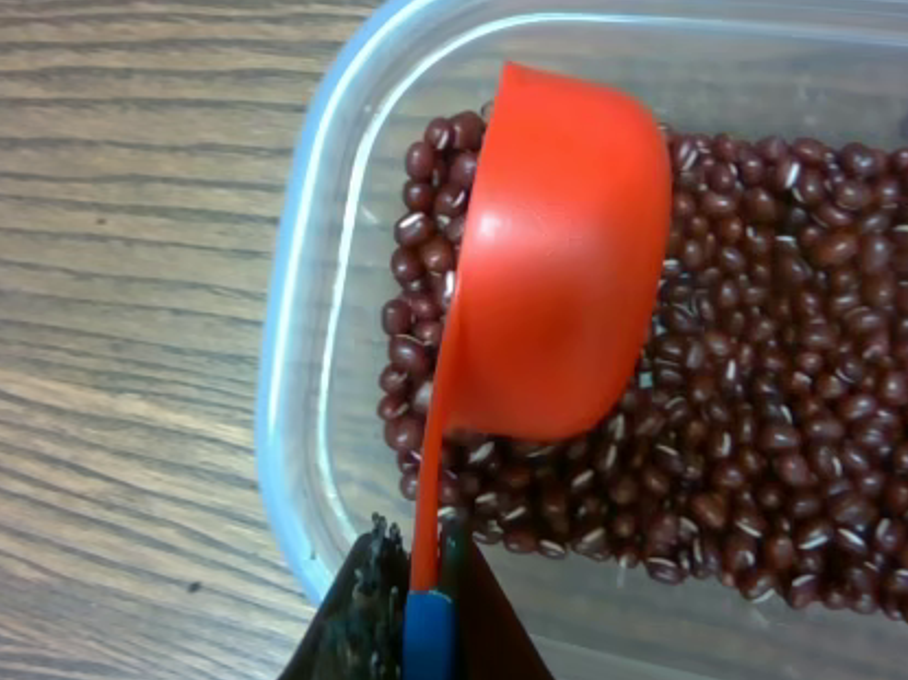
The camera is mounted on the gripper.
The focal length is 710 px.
Projected onto the approach axis, the distance from the fingertips to the orange plastic scoop comes to 2.5 cm.
To bring the jaws onto the orange plastic scoop vertically in the wrist view, the gripper should travel 4.5 cm up.
Relative to my fingers, the orange plastic scoop is on my right.
